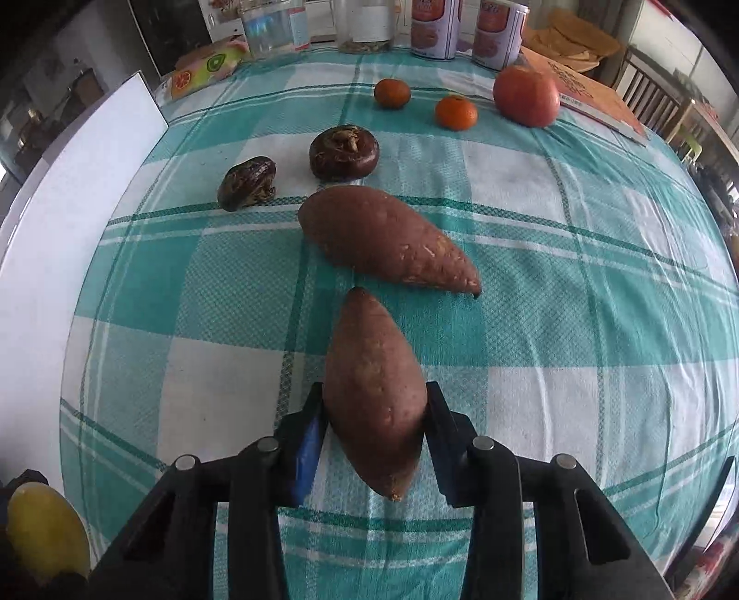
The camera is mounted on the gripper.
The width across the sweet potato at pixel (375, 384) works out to 1.5 inches.
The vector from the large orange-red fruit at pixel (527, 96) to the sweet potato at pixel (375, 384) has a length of 10.5 inches.
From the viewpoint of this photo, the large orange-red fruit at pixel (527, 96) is 6.6 inches away.
